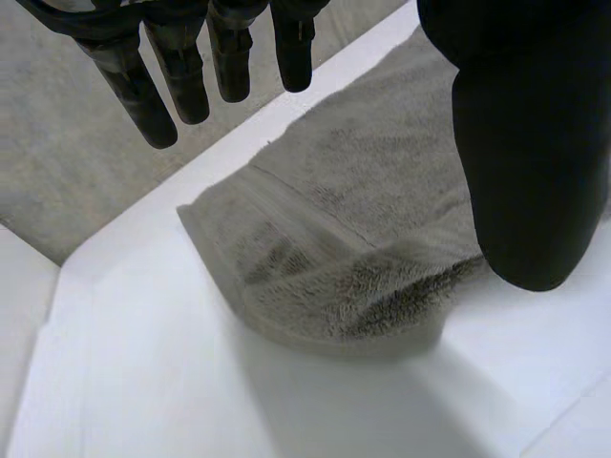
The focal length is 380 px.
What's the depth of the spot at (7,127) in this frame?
About 467 millimeters from the camera.
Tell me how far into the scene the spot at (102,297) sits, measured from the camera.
413 millimeters from the camera.
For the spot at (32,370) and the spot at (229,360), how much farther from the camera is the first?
Approximately 108 millimeters.
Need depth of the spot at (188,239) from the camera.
The spot at (188,239) sits about 414 millimeters away.
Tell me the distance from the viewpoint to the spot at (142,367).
That's 303 millimeters.
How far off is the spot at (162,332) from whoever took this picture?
Its depth is about 324 millimeters.
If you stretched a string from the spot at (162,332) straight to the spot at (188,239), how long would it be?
roughly 120 millimeters
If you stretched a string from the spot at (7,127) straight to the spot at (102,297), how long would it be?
~259 millimeters
